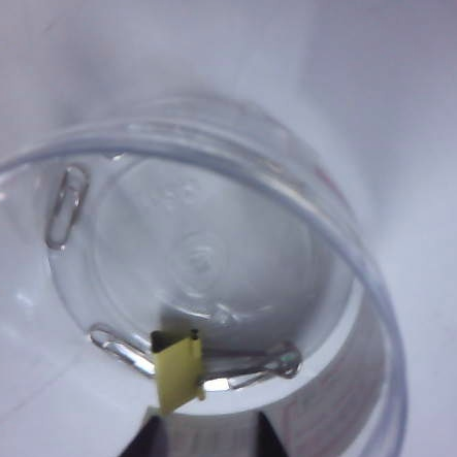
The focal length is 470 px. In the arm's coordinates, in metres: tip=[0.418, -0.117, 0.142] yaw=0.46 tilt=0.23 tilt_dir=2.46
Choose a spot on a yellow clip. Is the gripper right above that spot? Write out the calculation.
Yellow clip: pixel (177, 368)
Spot straight below the gripper: (244, 311)
Offset right in the picture ≈ -0.018 m
Offset up in the picture ≈ -0.014 m
Picture right, in the arm's axes = (cos(yaw), sin(yaw)) = (cos(0.46), sin(0.46)) = (0.896, 0.444)
Picture up, in the arm's axes = (-sin(yaw), cos(yaw)) = (-0.444, 0.896)
Move = offset right × picture right + offset up × picture up = -0.018 × (0.896, 0.444) + (-0.014) × (-0.444, 0.896) = (-0.010, -0.021) m
Target = tip + move = (0.418, -0.117) + (-0.010, -0.021) = (0.408, -0.138) m
Length of the move = √((-0.010)² + (-0.021)²) = 0.023 m
Lined up (within 0.02 m)? 0.023 ≥ 0.02, so no
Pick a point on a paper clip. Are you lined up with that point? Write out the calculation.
Paper clip: pixel (65, 207)
Spot straight below the gripper: (244, 311)
Offset right in the picture ≈ -0.054 m
Offset up in the picture ≈ 0.031 m
Picture right, in the arm's axes = (cos(yaw), sin(yaw)) = (cos(0.46), sin(0.46)) = (0.896, 0.444)
Picture up, in the arm's axes = (-sin(yaw), cos(yaw)) = (-0.444, 0.896)
Move = offset right × picture right + offset up × picture up = -0.054 × (0.896, 0.444) + 0.031 × (-0.444, 0.896) = (-0.062, 0.004) m
Target = tip + move = (0.418, -0.117) + (-0.062, 0.004) = (0.356, -0.113) m
Length of the move = √((-0.062)² + 0.004²) = 0.062 m
Lined up (within 0.02 m)? 0.062 ≥ 0.02, so no
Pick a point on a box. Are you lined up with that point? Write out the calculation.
Box: pixel (351, 260)
Spot straight below the gripper: (244, 311)
Offset right in the picture ≈ 0.031 m
Offset up in the picture ≈ 0.018 m
Picture right, in the arm's axes = (cos(yaw), sin(yaw)) = (cos(0.46), sin(0.46)) = (0.896, 0.444)
Picture up, in the arm's axes = (-sin(yaw), cos(yaw)) = (-0.444, 0.896)
Move = offset right × picture right + offset up × picture up = 0.031 × (0.896, 0.444) + 0.018 × (-0.444, 0.896) = (0.020, 0.030) m
Target = tip + move = (0.418, -0.117) + (0.020, 0.030) = (0.438, -0.087) m
Length of the move = √(0.020² + 0.030²) = 0.036 m
Lined up (within 0.02 m)? 0.036 ≥ 0.02, so no
